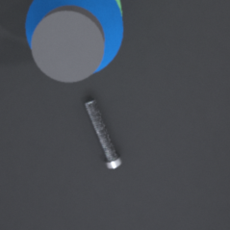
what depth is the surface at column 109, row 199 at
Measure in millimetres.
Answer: About 320 millimetres.
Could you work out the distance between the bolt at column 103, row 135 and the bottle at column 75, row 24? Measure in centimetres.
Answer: About 13.5 centimetres.
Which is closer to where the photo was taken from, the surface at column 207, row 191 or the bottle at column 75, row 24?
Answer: The bottle at column 75, row 24.
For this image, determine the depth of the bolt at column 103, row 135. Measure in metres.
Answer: About 0.286 metres.
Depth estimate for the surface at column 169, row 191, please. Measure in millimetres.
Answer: About 317 millimetres.
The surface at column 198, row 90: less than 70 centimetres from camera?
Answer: Yes.
